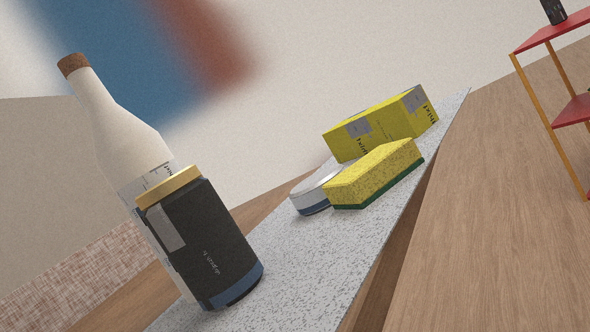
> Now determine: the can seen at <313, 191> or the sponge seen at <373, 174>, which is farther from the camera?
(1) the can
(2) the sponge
1
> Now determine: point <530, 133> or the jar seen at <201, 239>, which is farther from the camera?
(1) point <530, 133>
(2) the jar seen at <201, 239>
1
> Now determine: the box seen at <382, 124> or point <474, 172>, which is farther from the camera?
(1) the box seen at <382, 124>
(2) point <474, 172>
2
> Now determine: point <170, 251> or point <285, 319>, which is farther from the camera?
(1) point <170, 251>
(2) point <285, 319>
1
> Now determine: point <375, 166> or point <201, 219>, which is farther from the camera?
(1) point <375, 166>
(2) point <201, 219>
1
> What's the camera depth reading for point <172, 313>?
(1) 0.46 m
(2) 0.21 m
1
